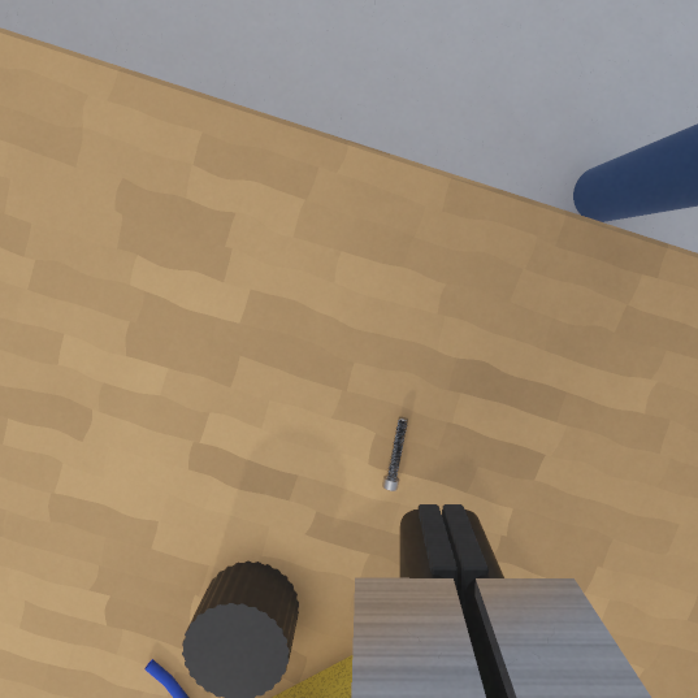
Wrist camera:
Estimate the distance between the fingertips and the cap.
3.6 inches
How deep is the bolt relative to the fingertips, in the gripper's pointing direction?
2.5 inches
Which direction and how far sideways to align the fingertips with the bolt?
0.4 inches left
